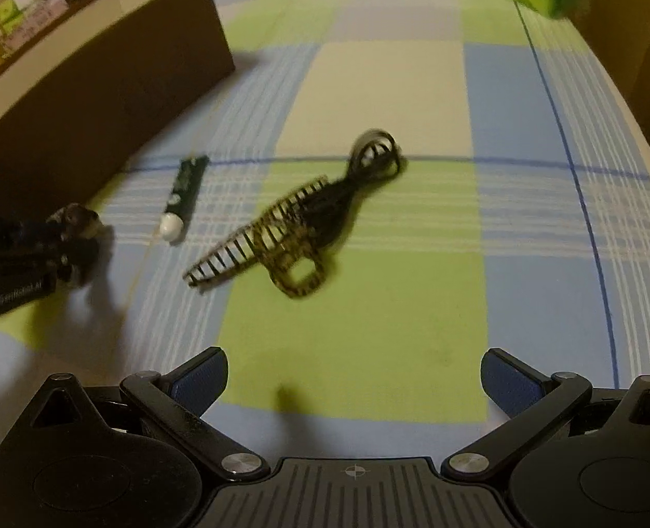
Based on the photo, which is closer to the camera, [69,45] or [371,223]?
[371,223]

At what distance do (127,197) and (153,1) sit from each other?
6.67 inches

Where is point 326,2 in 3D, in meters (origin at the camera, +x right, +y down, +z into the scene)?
(-0.005, -0.337, 0.419)

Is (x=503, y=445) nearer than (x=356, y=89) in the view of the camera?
Yes

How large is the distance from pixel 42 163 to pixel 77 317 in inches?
5.09

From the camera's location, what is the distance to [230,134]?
30.6cm

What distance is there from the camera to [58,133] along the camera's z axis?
0.246 meters

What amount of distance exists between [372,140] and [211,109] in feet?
0.563

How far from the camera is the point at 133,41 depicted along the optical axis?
25.5 cm

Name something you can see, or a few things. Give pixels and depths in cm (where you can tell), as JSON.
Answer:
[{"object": "scrunchie", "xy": [80, 217], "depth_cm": 24.0}, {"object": "white cap", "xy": [171, 227], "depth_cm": 25.0}, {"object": "black cord", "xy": [333, 202]}]

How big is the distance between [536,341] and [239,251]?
182 millimetres

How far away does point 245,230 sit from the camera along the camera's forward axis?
0.242 meters

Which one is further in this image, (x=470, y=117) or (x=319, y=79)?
(x=319, y=79)

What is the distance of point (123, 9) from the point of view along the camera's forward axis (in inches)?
15.50

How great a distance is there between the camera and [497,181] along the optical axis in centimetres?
23.6

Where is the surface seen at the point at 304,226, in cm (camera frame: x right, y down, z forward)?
(-1.2, -2.2, 22.3)

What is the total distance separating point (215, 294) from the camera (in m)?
0.230

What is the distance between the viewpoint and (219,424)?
0.617ft
